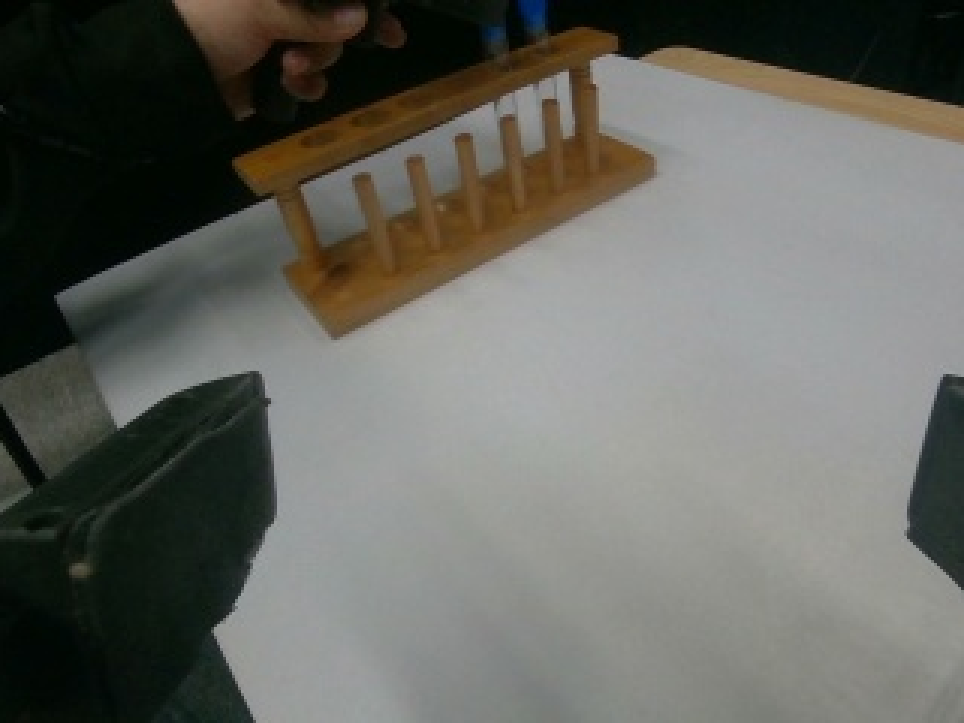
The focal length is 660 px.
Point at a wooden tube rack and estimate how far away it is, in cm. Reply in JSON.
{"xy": [356, 278], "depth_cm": 36.9}
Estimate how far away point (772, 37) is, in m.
1.42
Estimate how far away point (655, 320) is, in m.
0.33
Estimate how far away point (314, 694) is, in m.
0.22
